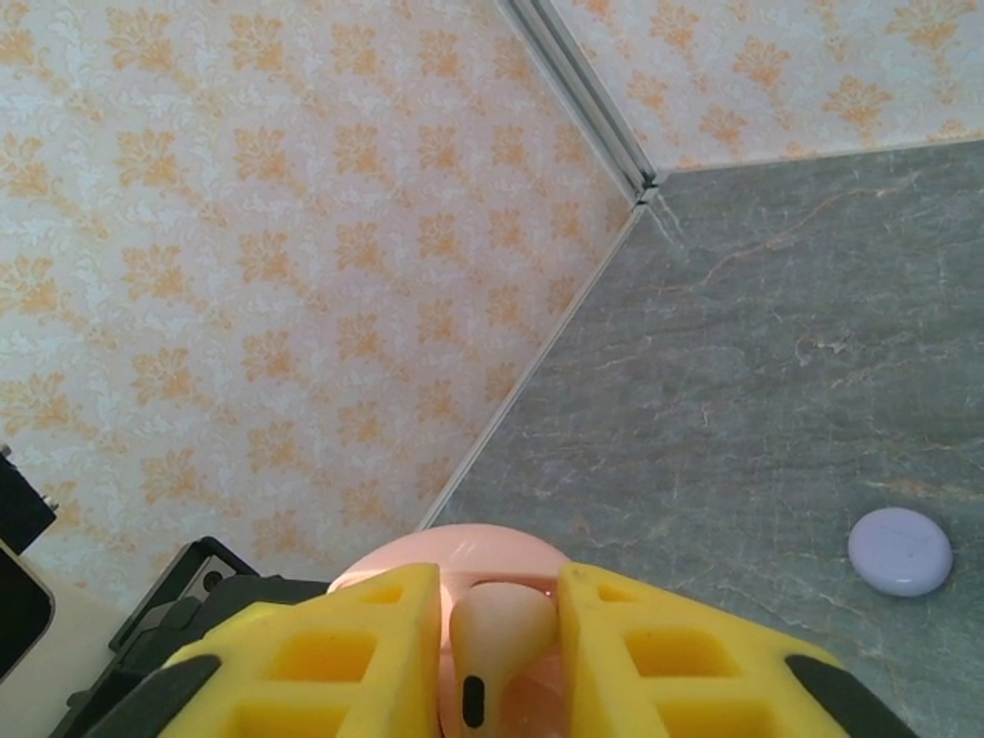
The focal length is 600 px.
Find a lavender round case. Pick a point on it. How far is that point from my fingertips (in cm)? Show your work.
Where the fingertips would meet: pixel (500, 590), depth ≈ 9.3 cm
Lavender round case: pixel (898, 549), depth ≈ 33.2 cm
Forward = object depth - fingertip depth = 33.2 - 9.3 = 23.9 cm
Right of the fingertips ≈ 22.3 cm
Down from the fingertips ≈ 6.8 cm
Straight-line distance = sqrt(forward^2 + right^2 + down^2) = sqrt(23.9^2 + 22.3^2 + 6.8^2) = 33.4 cm
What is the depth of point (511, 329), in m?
0.754
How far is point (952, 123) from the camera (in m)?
0.512
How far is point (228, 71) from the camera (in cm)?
53.2
